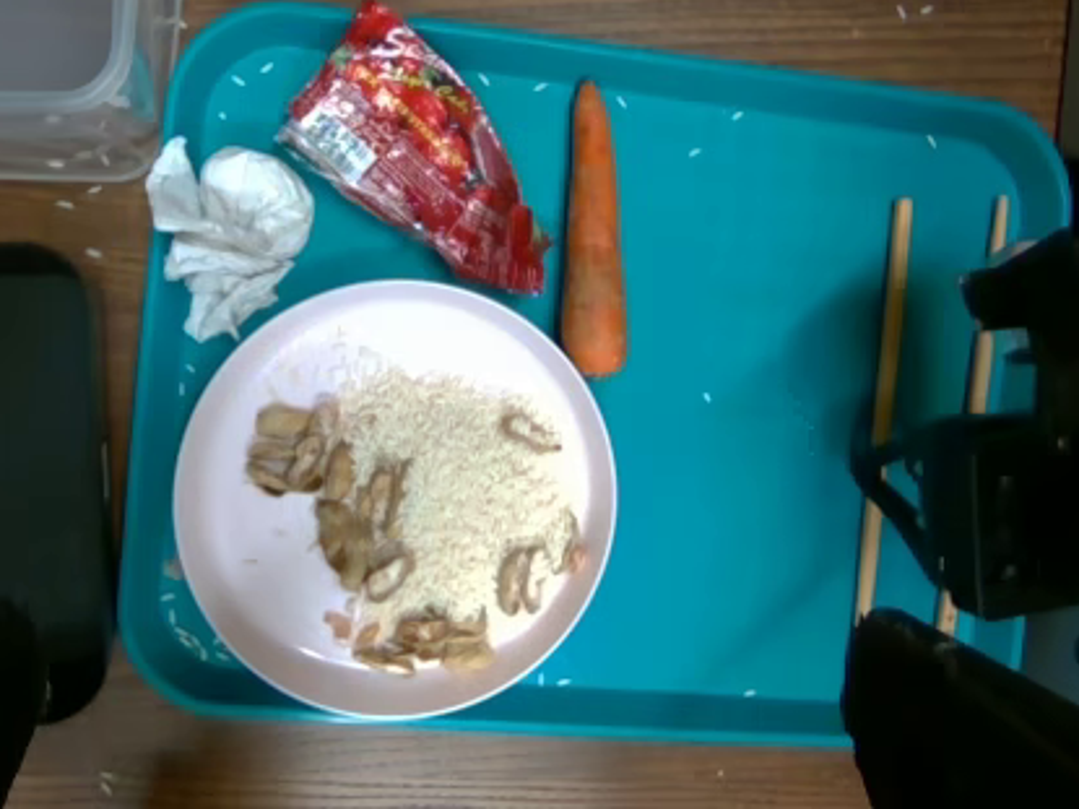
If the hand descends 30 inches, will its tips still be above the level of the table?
Nope

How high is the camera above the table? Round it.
15 inches

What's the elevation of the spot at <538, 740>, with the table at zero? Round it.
0 inches

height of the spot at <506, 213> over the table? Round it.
1 inch

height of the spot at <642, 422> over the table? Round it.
0 inches

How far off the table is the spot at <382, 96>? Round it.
1 inch

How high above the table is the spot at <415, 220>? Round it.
1 inch

